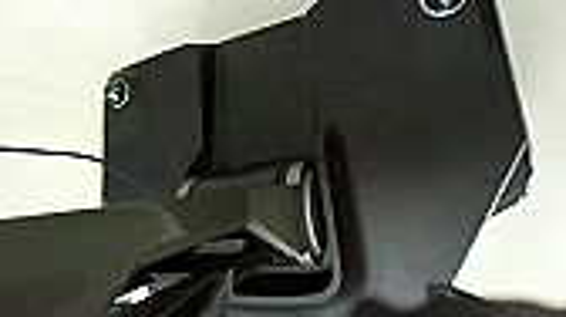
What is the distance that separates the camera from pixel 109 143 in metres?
0.570

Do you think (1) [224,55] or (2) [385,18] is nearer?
(2) [385,18]

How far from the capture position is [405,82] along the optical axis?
0.397m

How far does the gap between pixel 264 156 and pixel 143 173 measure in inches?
8.80

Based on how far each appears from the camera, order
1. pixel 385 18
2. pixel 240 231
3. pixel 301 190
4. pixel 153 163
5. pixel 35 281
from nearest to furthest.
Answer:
pixel 35 281, pixel 240 231, pixel 301 190, pixel 385 18, pixel 153 163

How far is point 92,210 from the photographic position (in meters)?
0.156

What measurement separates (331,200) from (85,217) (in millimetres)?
286

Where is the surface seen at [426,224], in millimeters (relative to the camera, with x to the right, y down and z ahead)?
(176, 81, 370)

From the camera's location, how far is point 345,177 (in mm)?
397

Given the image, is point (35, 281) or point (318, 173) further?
point (318, 173)

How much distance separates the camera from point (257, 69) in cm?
52.1

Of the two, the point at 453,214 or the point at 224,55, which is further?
the point at 224,55

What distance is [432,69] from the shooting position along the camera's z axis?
1.279ft

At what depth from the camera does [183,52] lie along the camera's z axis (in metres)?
0.530

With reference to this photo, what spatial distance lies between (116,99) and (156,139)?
119 millimetres

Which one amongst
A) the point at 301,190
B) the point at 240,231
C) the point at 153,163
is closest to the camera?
the point at 240,231

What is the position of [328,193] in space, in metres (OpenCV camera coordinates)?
(0.058, 0.044, 0.376)

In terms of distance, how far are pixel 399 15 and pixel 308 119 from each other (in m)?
0.185

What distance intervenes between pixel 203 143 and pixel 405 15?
349mm

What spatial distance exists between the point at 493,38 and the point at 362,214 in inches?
10.58

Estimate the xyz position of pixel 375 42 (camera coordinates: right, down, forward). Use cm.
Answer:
(12.7, -15.7, 41.1)

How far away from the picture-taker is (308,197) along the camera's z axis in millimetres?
344

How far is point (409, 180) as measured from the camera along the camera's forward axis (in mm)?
382
